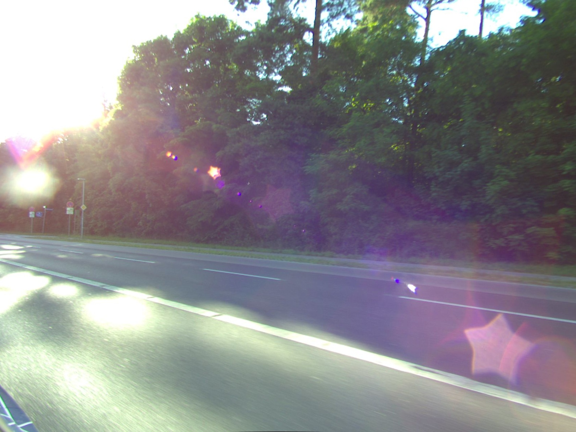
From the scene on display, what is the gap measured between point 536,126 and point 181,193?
20.8 m

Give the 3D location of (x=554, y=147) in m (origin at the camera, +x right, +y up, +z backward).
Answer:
(9.36, 2.33, -12.82)

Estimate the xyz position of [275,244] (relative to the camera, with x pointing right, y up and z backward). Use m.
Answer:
(-0.71, -1.59, -20.77)

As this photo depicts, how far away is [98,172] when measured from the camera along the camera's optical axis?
3636 centimetres

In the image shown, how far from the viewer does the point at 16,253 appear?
17.2 m

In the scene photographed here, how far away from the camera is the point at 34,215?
43151mm

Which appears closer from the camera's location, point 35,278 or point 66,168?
point 35,278

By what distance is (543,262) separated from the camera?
12853 mm

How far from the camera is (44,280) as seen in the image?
906cm

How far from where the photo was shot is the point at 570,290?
7.41 meters

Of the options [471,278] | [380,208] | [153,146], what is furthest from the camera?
[153,146]

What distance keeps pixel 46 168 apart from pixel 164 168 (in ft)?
77.5

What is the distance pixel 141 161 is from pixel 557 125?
24.6 metres

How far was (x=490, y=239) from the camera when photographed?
1500 centimetres

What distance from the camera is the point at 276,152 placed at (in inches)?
751

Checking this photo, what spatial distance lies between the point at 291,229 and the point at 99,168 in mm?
27684

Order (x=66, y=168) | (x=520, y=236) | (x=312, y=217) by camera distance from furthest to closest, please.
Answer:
(x=66, y=168) > (x=312, y=217) > (x=520, y=236)

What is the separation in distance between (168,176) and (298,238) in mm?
11246

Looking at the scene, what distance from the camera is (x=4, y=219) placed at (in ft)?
167

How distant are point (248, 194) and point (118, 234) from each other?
17.4m

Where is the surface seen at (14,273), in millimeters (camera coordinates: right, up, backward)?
(-8143, -1655, -10524)

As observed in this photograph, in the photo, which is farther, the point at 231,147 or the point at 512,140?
the point at 231,147

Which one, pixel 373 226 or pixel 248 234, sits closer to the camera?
pixel 373 226
